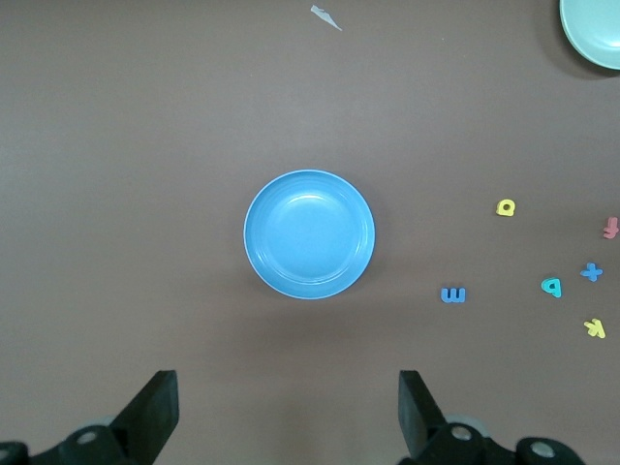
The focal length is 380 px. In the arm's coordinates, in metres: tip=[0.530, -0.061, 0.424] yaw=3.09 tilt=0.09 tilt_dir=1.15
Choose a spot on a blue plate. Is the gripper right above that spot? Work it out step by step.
Blue plate: at (309, 234)
Spot straight below the gripper: (315, 229)
Offset right in the image ≈ -0.010 m
Offset up in the image ≈ -0.009 m
Image right, in the arm's axes = (cos(yaw), sin(yaw)) = (cos(3.09), sin(3.09)) = (-0.999, 0.052)
Image up, in the arm's axes = (-sin(yaw), cos(yaw)) = (-0.052, -0.999)
Move = offset right × image right + offset up × image up = -0.010 × (-0.999, 0.052) + (-0.009) × (-0.052, -0.999) = (0.010, 0.008) m
Target = tip + move = (0.530, -0.061) + (0.010, 0.008) = (0.540, -0.053) m
Distance to move = √(0.010² + 0.008²) = 0.013 m
Lined up (within 0.02 m)? 0.013 < 0.02, so yes
